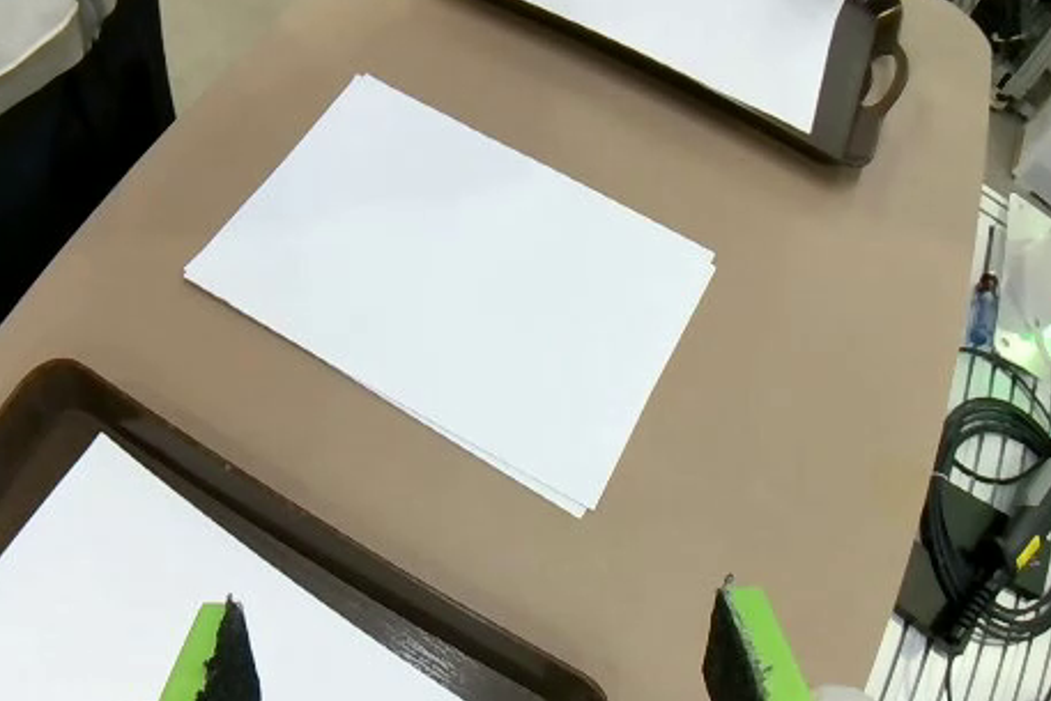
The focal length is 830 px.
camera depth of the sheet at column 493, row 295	53.5 cm
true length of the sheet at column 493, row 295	29.2 cm
